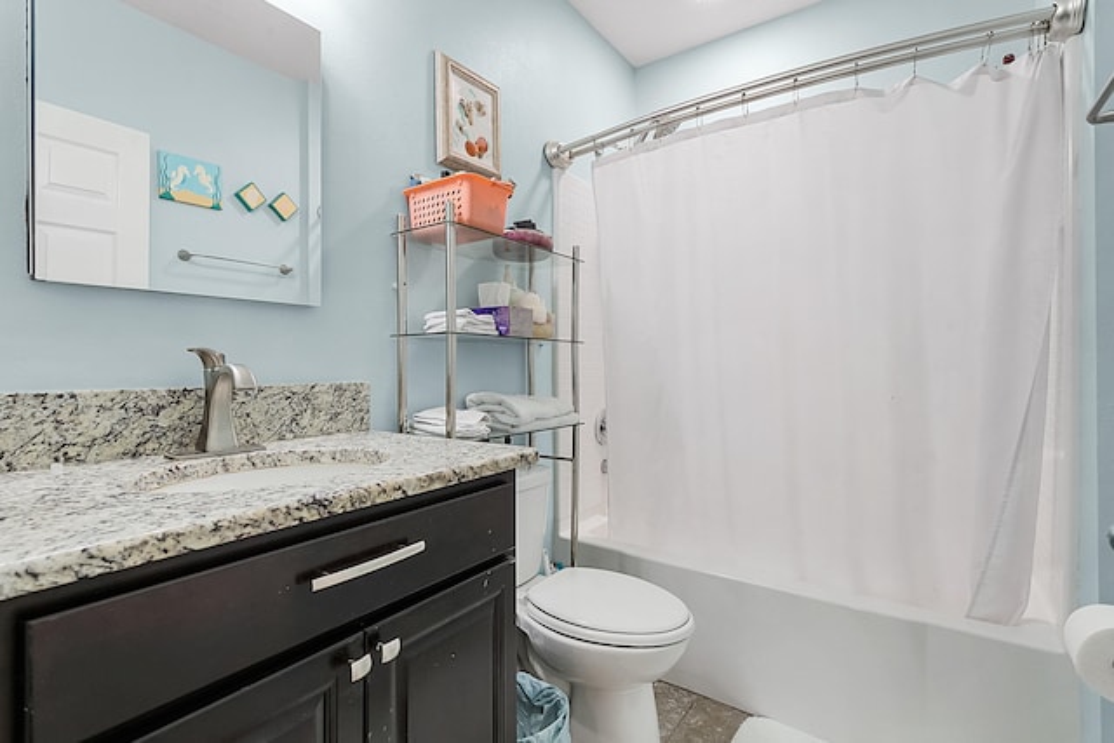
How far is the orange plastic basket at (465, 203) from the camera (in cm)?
147.7
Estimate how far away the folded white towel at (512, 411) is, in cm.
162.7
